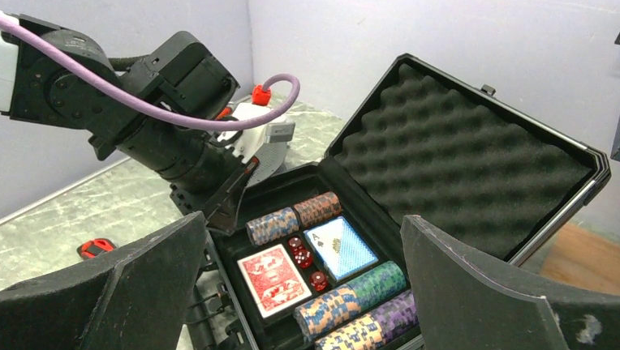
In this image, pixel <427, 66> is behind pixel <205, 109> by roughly 20.0 centimeters.
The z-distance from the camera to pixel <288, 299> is 42.5 centimeters.
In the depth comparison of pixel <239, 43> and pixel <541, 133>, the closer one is pixel <541, 133>.
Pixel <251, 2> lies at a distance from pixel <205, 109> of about 60.4 centimeters.
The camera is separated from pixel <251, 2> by 81.0 centimeters.
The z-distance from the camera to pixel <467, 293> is 8.3 centimeters.
